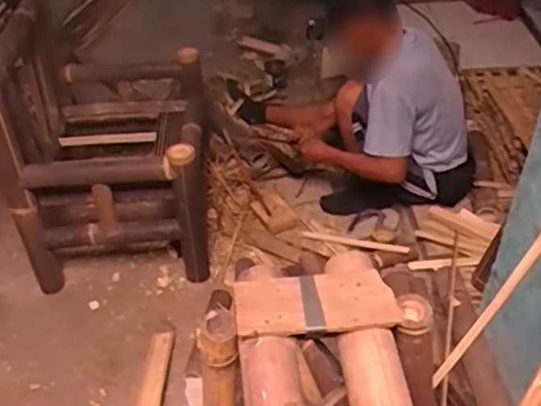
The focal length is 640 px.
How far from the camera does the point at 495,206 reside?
213.7 cm

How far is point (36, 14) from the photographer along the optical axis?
6.937ft

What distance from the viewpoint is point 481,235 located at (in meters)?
2.05

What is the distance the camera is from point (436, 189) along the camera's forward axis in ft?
7.15

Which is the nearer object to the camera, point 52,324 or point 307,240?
point 52,324

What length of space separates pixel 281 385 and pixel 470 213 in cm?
162.6

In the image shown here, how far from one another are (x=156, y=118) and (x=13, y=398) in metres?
1.06

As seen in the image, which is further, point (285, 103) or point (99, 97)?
point (285, 103)

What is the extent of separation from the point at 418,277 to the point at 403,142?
1.345ft

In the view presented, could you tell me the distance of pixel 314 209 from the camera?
7.828 feet

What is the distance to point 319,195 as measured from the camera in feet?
7.92

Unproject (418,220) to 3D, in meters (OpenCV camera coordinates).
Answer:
(0.504, 0.059, 2.204)

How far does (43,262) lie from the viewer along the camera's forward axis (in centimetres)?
191.0

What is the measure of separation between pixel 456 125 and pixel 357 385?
1.44 meters

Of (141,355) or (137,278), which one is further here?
(137,278)

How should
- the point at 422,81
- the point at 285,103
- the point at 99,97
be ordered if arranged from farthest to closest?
the point at 285,103
the point at 99,97
the point at 422,81

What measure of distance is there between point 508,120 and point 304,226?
814mm

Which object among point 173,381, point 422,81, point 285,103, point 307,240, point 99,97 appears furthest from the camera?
point 285,103

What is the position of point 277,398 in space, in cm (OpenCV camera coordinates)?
(0.8, 21.1, 69.3)

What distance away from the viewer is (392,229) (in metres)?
2.21

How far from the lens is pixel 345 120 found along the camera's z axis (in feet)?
6.91

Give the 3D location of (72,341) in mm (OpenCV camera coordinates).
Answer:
(-598, 418, 1901)

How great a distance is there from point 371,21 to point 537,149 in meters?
0.94
